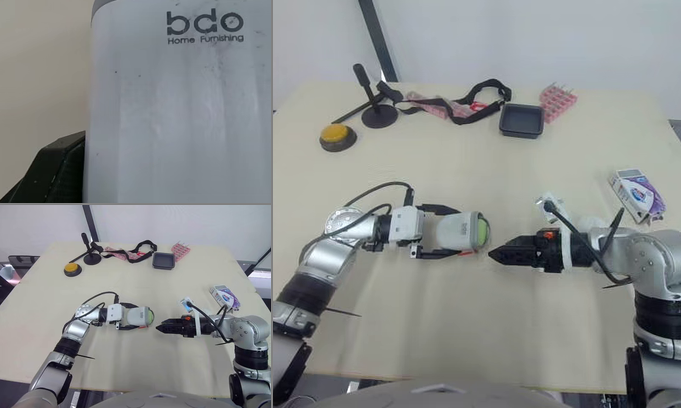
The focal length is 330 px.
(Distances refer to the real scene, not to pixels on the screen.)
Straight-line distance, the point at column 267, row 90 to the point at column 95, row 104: 0.041 meters.
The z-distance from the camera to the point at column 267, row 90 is 0.071 meters.
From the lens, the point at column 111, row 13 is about 0.089 meters away.
